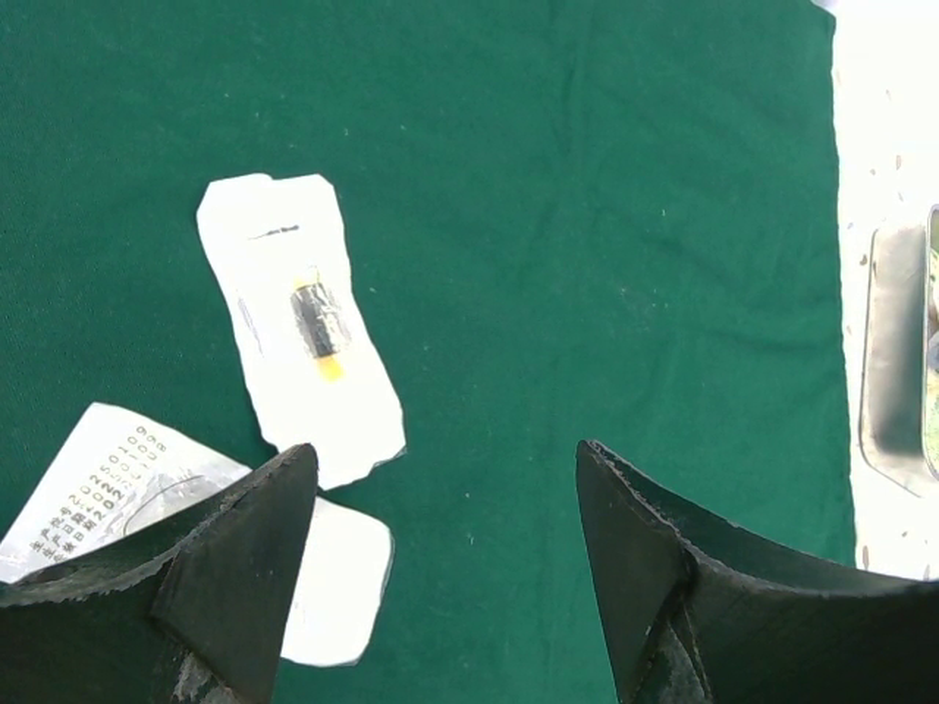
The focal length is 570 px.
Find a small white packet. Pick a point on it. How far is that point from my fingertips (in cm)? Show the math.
Where the fingertips would meet: at (447, 451), depth ≈ 14.8 cm
Small white packet: at (317, 382), depth ≈ 20.9 cm
Forward = object depth - fingertip depth = 20.9 - 14.8 = 6.1 cm
Right of the fingertips ≈ -5.1 cm
Down from the fingertips ≈ -1.5 cm
Total distance = sqrt(forward^2 + right^2 + down^2) = sqrt(6.1^2 + (-5.1)^2 + (-1.5)^2) = 8.1 cm
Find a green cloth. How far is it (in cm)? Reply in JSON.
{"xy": [589, 189], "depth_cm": 30.1}
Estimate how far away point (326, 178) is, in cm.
22.1
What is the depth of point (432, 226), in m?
0.245
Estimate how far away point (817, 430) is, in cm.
40.7
